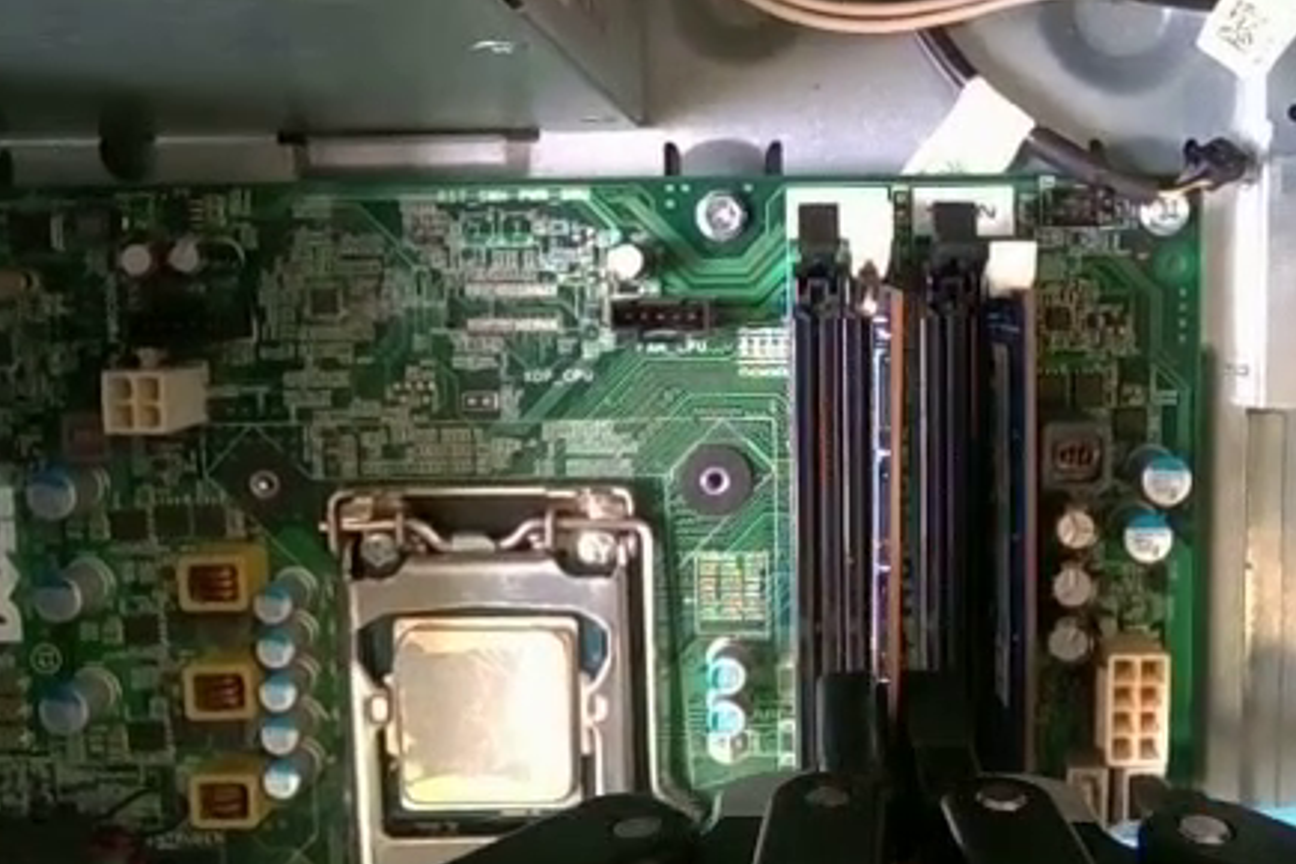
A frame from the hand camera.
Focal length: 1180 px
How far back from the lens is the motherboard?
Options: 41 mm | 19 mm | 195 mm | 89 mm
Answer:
195 mm
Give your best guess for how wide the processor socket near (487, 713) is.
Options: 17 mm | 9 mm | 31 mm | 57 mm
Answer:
31 mm
